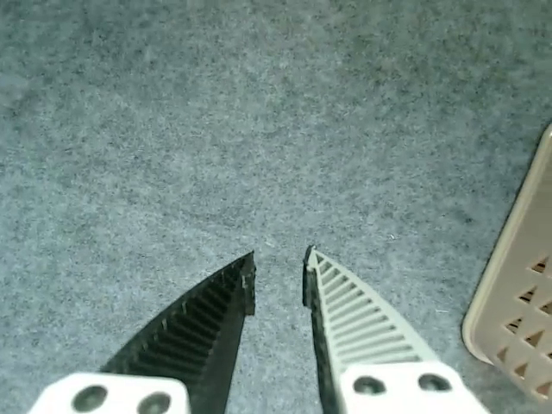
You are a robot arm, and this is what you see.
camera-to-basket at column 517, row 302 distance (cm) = 18.8
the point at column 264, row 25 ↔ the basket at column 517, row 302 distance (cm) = 18.8
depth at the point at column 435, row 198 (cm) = 21.2
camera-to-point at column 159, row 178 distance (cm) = 21.7
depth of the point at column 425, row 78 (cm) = 20.7
